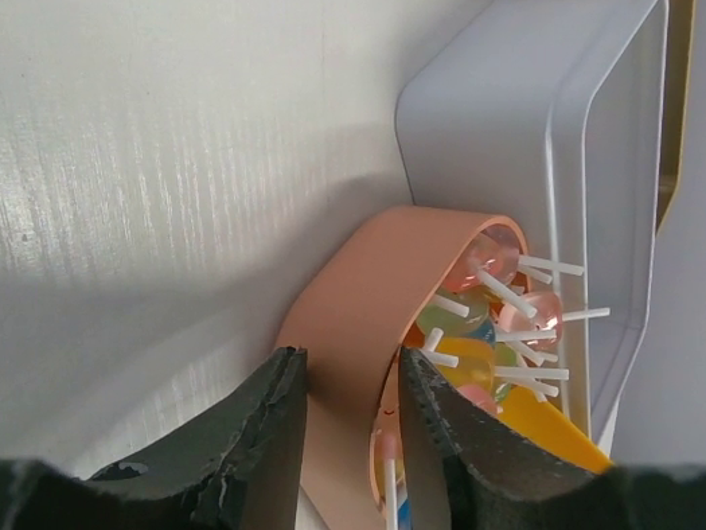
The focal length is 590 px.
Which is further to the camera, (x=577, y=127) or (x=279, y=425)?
(x=577, y=127)

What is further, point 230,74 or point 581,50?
point 581,50

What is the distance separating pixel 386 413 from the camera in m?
0.152

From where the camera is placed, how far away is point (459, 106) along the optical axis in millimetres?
191

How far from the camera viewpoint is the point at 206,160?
0.143 metres

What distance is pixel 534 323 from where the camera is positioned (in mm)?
186

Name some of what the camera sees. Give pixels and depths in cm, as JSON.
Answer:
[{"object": "box", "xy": [533, 109], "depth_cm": 17.8}, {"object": "tray wall", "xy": [358, 296], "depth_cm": 16.0}]

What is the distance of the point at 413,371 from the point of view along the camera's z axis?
0.388 feet

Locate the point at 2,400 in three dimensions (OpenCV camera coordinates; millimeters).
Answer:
(-68, 26, 112)

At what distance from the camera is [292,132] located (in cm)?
16.5

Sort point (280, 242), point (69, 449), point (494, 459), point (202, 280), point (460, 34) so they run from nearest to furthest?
1. point (494, 459)
2. point (69, 449)
3. point (202, 280)
4. point (280, 242)
5. point (460, 34)

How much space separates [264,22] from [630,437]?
0.775 m

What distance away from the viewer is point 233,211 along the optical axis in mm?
152

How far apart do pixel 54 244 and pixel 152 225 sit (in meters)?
0.023

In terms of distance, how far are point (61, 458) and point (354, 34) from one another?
0.457 feet

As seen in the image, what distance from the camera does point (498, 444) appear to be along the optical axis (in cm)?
8.2

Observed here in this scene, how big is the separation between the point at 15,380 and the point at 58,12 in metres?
0.070

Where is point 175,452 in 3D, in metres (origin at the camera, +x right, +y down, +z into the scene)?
(-0.024, 0.026, 0.079)
